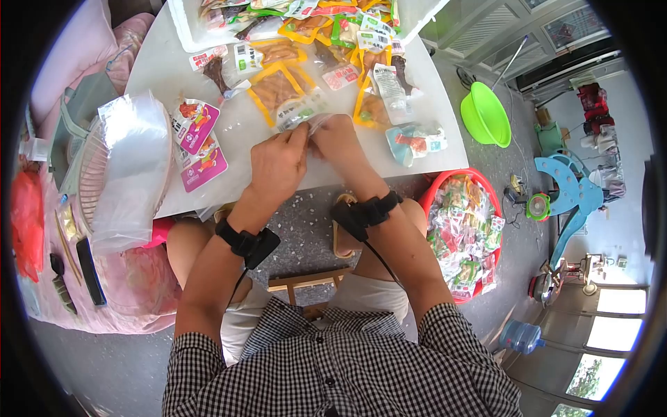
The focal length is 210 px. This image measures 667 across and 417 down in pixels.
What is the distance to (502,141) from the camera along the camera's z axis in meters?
1.069

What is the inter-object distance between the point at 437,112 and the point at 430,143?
11.4 centimetres

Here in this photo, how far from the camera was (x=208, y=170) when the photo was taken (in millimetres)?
281

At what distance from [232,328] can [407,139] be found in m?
0.489

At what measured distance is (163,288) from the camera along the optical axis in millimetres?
380

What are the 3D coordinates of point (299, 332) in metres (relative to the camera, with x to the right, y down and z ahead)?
(-0.073, 0.252, 0.377)

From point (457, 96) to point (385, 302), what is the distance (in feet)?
4.736

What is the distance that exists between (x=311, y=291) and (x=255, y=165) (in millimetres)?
652

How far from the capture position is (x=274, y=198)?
27.5cm

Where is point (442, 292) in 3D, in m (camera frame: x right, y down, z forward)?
(0.166, 0.129, 0.280)

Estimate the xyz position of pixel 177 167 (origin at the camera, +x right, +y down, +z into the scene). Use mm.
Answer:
(-257, -67, 272)

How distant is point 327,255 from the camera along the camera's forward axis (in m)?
0.825

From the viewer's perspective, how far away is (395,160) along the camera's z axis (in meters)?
0.380

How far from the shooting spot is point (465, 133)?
1.116m

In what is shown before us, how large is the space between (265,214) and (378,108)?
0.282 meters

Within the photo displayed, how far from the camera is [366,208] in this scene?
0.294 metres

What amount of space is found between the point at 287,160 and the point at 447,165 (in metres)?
0.369

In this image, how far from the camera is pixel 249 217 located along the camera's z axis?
0.271 m
